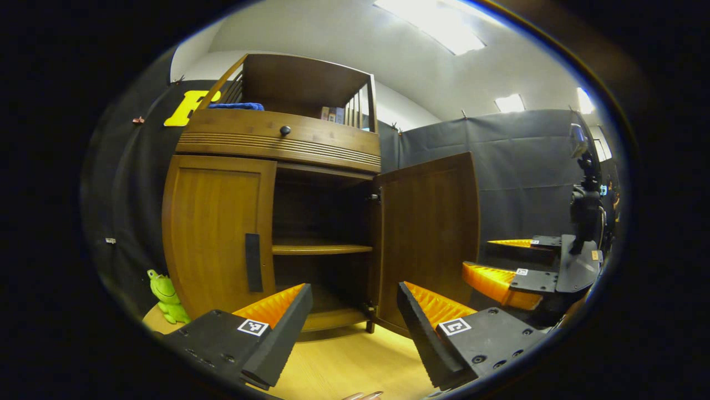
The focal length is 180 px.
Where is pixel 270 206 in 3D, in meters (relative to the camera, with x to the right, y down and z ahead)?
(-0.182, 0.012, 0.362)

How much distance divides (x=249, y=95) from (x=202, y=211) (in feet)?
2.689

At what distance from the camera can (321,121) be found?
44.4cm

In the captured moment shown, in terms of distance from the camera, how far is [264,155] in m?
0.359

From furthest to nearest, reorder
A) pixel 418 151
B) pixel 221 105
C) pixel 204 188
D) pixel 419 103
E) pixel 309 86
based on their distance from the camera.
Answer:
pixel 419 103, pixel 418 151, pixel 309 86, pixel 221 105, pixel 204 188

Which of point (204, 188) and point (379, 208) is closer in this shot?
point (204, 188)

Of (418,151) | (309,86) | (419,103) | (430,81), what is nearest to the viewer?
(309,86)

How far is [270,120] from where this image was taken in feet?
1.234

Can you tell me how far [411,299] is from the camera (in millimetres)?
104

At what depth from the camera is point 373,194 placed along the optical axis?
1.580 ft

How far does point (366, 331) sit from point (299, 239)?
0.432 meters

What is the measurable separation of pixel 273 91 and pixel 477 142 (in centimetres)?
132.0

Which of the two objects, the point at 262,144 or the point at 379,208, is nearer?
the point at 262,144

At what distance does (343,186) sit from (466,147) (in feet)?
3.249

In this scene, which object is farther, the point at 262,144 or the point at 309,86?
the point at 309,86

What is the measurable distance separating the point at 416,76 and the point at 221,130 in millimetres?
2565

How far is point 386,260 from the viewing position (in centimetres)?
42.5

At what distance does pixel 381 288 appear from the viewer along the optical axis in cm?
42.7

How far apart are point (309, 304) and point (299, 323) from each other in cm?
3.1

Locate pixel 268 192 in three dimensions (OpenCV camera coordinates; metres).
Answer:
(-0.190, -0.023, 0.361)

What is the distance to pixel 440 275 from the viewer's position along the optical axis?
28.4cm

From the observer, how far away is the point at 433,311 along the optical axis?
0.271ft

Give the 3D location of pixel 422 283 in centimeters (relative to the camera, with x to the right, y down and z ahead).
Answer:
(14.5, 19.5, 31.7)
